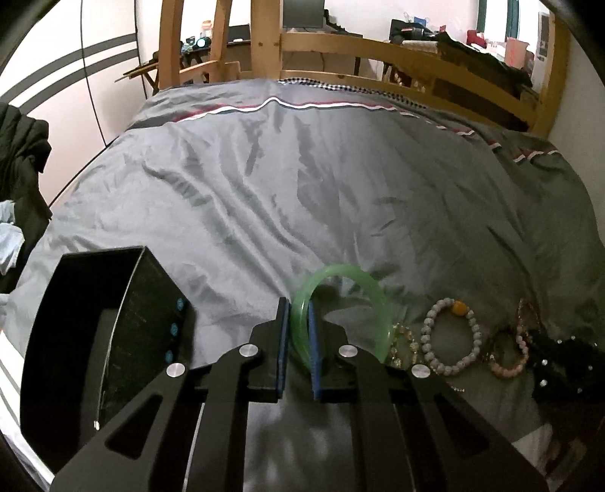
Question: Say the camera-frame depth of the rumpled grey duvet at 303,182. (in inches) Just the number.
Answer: 8.8

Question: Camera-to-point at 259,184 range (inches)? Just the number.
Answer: 8.9

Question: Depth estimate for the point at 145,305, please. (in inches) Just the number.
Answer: 4.6

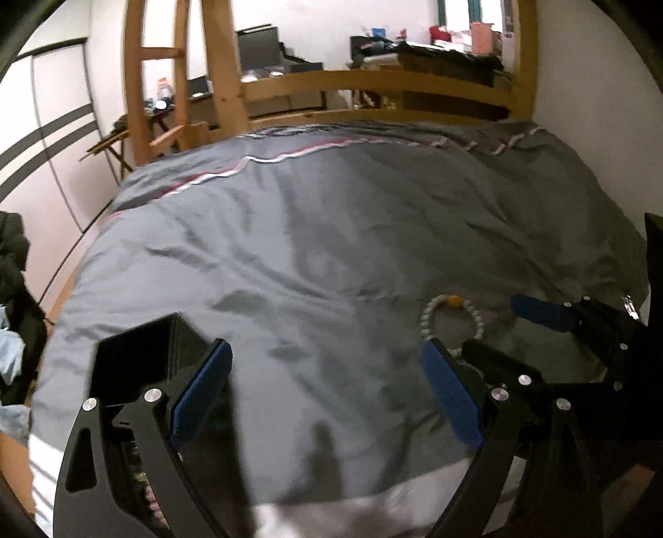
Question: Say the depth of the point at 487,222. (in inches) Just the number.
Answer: 11.5

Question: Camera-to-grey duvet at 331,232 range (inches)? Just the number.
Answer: 11.7

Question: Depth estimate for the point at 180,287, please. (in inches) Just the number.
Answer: 10.1

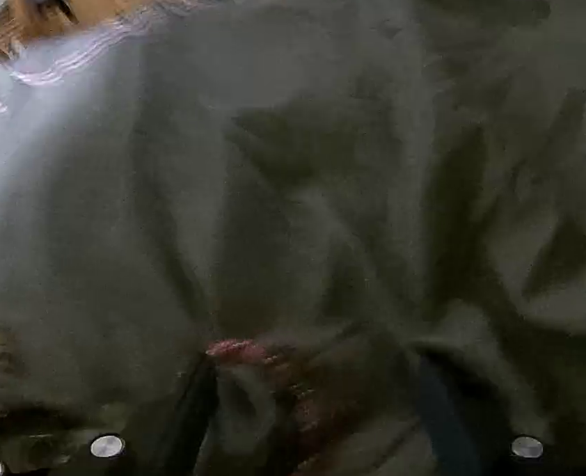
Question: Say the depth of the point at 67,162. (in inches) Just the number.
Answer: 10.2

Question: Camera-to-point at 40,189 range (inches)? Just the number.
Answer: 9.7

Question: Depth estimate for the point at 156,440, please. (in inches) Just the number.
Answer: 3.1

